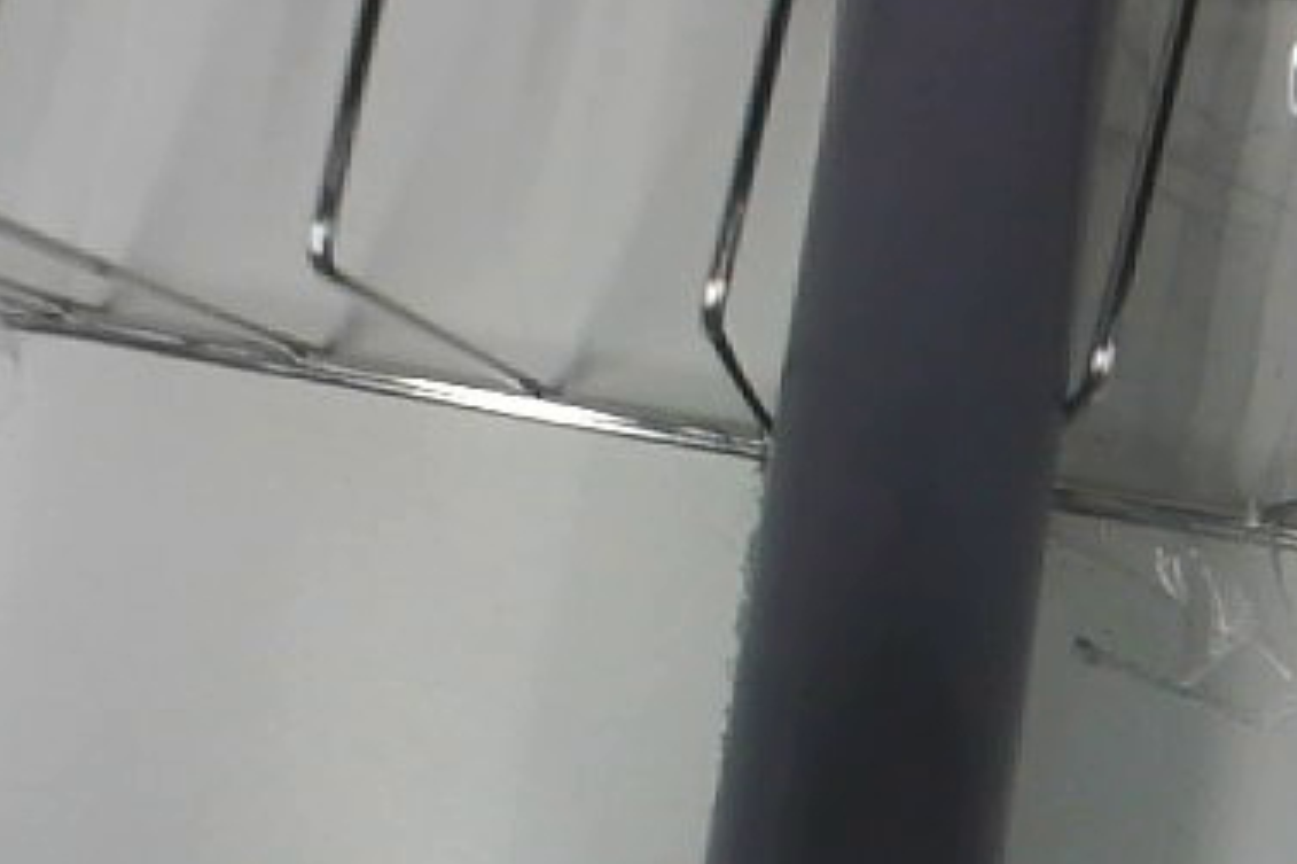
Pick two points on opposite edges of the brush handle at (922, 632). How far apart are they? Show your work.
Actual span ≈ 3.1 cm
Opposite edges: (748, 609), (1031, 647)
Apparent span = √((1031 - 748)² + (647 - 609)²) = 286 px
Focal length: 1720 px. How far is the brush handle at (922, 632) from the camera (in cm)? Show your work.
Depth = focal length × actual span / apparent span = 1720 × 3.1 / 286 = 18.6 cm
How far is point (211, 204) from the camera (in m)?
0.26
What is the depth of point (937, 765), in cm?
17.8
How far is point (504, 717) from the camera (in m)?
0.26
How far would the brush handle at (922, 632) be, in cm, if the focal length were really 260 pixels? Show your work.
Depth = focal length × actual span / apparent span = 260 × 3.1 / 286 = 2.8 cm
